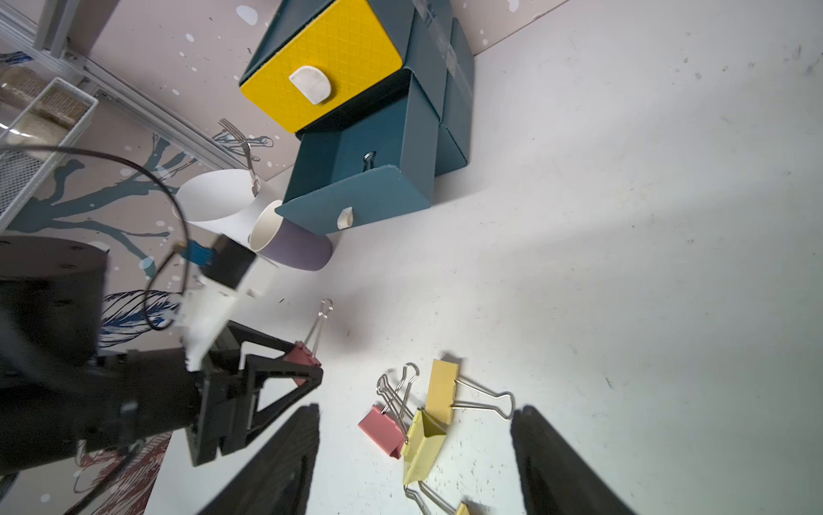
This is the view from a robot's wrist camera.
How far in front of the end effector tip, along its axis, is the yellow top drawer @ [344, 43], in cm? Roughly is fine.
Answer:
26
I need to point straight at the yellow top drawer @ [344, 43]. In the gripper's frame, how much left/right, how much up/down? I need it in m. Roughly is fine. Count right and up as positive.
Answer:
[-0.07, 0.13]
